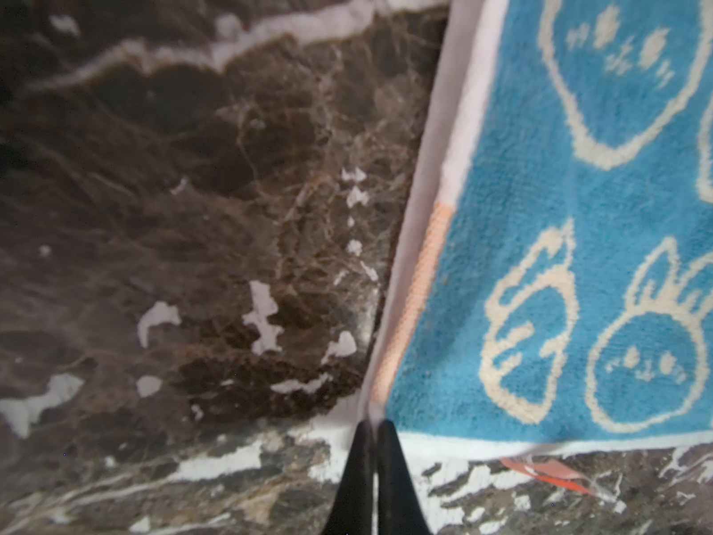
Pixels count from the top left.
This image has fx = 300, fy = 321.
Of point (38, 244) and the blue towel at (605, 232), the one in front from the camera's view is point (38, 244).
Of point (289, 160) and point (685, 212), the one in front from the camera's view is point (289, 160).
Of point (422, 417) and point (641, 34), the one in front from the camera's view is point (641, 34).
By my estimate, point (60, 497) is 8.9 cm from the camera.
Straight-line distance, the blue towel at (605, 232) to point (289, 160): 9.3 cm.
